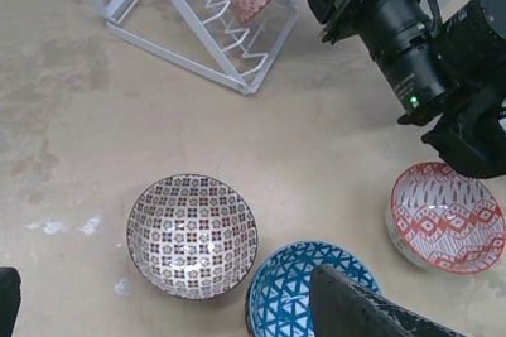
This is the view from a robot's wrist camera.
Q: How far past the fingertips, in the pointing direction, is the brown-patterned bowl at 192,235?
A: 8.4 inches
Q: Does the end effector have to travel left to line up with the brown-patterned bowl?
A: no
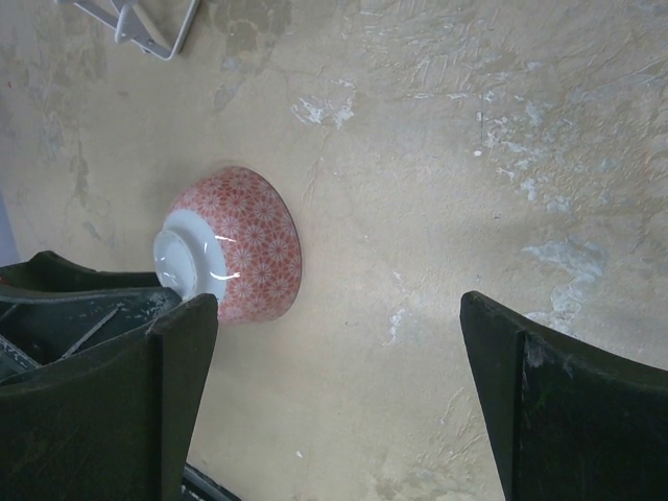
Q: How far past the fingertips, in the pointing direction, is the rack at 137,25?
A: 8.2 inches
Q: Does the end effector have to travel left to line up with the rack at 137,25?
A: yes
